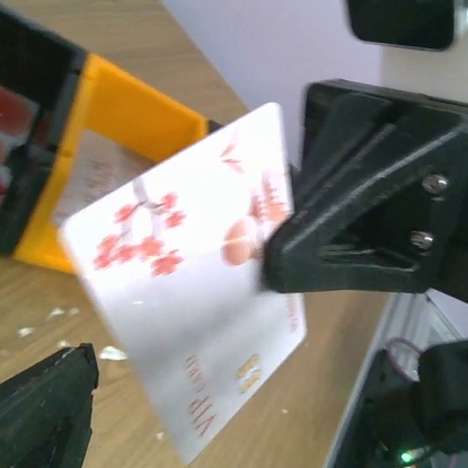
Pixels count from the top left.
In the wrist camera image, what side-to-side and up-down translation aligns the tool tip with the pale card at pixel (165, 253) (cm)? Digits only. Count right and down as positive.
[-2.5, -2.6]
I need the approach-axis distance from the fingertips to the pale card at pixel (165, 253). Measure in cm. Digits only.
0.6
